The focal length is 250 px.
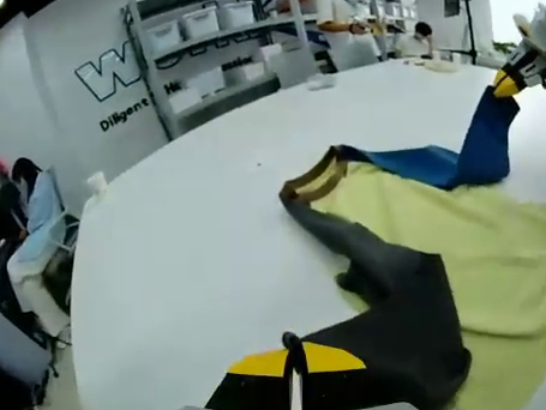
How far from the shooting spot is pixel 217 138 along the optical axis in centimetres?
77.3

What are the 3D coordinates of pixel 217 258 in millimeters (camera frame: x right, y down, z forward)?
(-75, 70, 334)

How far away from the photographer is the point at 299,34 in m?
2.149

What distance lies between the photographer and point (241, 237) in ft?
1.160

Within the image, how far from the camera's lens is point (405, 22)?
3005 millimetres

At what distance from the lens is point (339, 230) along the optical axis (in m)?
0.271

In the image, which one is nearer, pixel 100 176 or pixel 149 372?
pixel 149 372

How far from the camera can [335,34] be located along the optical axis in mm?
1391

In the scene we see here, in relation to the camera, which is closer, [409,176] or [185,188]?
[409,176]

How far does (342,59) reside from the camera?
139.6 cm

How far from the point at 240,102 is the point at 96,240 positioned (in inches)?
96.04

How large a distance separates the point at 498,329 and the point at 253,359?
0.220m

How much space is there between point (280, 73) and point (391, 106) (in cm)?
181.3

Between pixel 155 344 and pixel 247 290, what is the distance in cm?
13.4

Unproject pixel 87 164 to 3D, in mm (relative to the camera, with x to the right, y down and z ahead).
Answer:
(-1812, -432, 1972)

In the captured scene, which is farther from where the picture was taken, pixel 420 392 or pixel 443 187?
pixel 443 187

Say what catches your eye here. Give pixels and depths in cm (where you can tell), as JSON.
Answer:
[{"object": "seated person", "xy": [33, 212]}, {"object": "white table", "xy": [189, 254], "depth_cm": 35.8}]

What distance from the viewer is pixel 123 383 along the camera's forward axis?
8.16 inches
